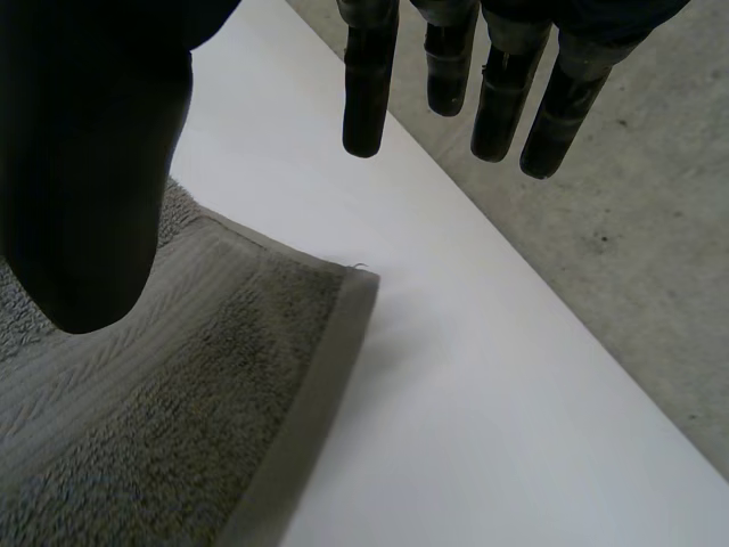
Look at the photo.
Looking at pixel (289, 290) and pixel (388, 137), what sits nearer the lens is pixel (289, 290).
From where the picture was taken, pixel (518, 332) is about 38 cm away.
In this image, the depth of pixel (567, 195) is roughly 49 cm.
Pixel (134, 501) sits 13 cm from the camera.
